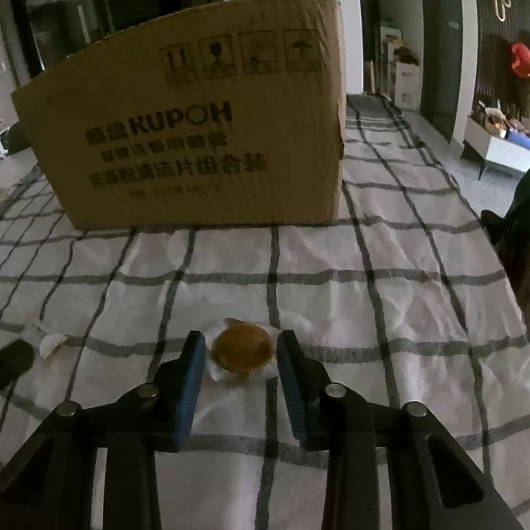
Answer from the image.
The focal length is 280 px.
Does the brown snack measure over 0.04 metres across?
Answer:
no
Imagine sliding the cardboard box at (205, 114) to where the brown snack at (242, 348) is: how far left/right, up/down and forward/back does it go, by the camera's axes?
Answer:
0.020 metres to the right, 0.120 metres down and 0.014 metres back
